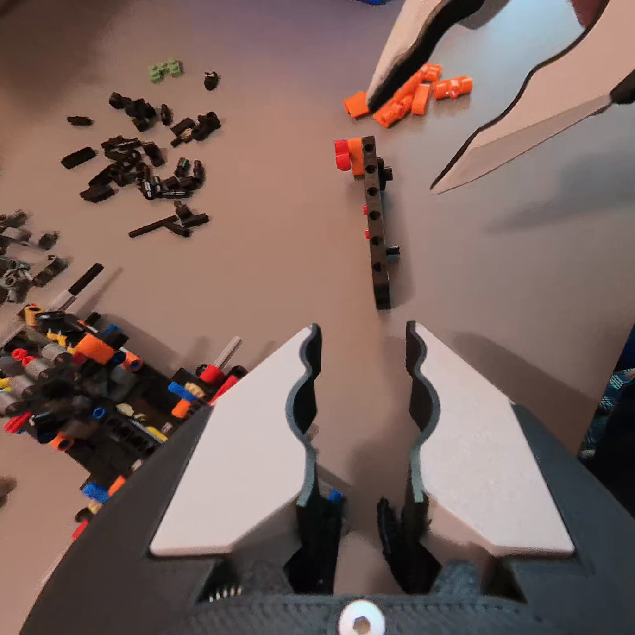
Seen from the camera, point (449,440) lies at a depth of 7.7 centimeters.
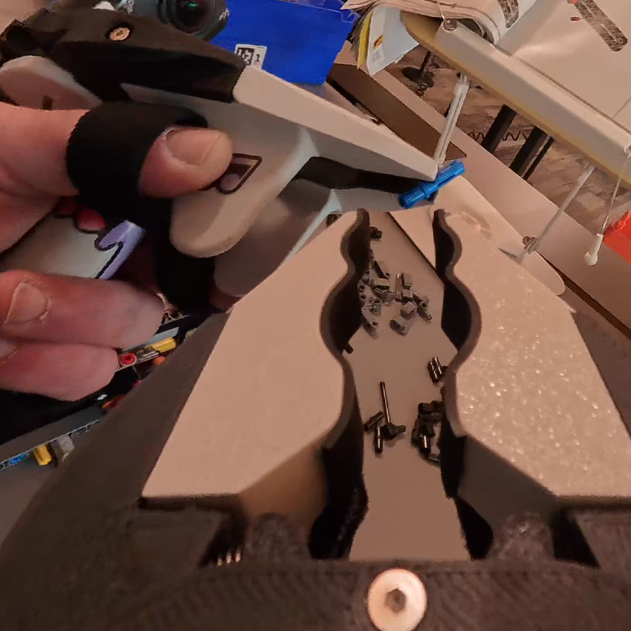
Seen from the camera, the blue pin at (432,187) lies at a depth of 14.4 centimeters.
